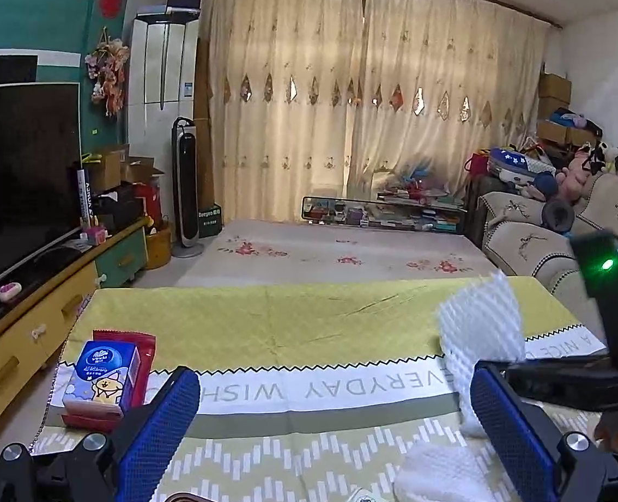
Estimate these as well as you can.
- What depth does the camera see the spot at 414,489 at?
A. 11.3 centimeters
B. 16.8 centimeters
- B
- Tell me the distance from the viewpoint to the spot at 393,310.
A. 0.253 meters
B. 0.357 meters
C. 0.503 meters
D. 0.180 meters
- B
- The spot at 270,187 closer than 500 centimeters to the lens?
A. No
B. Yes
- B
